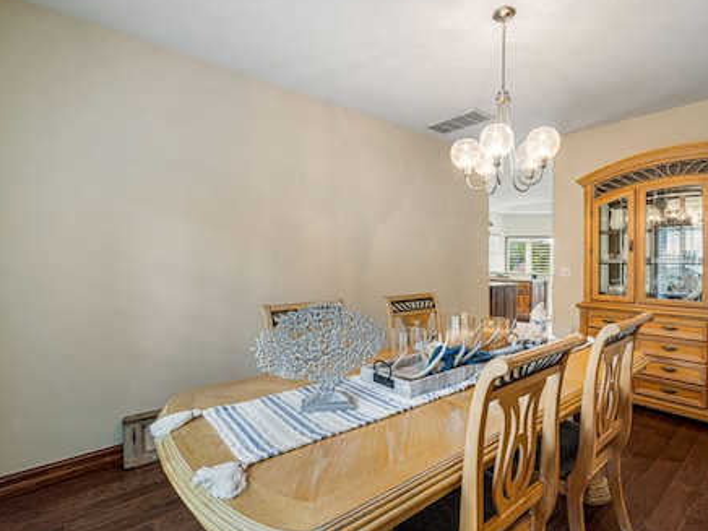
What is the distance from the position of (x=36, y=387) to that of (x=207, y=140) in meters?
1.79

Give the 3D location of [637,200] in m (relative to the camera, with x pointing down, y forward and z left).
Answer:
(-0.54, 3.13, -2.38)

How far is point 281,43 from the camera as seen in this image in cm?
261

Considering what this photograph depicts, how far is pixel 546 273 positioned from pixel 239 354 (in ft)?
30.3

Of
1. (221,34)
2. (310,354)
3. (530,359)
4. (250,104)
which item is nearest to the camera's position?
(530,359)

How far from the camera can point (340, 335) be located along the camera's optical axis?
1.41 meters

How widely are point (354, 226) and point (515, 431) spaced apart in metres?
2.74

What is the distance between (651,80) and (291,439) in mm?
3460

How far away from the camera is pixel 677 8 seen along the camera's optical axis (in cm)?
202

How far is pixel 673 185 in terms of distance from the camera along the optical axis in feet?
9.64

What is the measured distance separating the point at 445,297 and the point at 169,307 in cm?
286

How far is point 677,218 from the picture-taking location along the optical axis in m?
2.98

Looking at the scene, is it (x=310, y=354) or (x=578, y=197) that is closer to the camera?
(x=310, y=354)

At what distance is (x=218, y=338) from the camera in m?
2.90

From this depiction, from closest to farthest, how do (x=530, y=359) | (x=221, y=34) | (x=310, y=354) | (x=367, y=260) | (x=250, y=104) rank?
(x=530, y=359), (x=310, y=354), (x=221, y=34), (x=250, y=104), (x=367, y=260)

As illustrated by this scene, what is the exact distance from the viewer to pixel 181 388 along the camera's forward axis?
2.75 m

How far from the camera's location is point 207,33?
8.35 feet

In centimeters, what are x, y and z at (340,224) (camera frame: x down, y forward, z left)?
(-36, 358, 10)

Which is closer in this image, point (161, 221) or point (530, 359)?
point (530, 359)

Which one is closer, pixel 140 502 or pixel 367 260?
pixel 140 502

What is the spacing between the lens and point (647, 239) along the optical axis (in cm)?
308

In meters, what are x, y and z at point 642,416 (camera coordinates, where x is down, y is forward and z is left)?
(1.23, 3.01, -2.36)

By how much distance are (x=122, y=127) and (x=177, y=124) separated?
1.06 ft
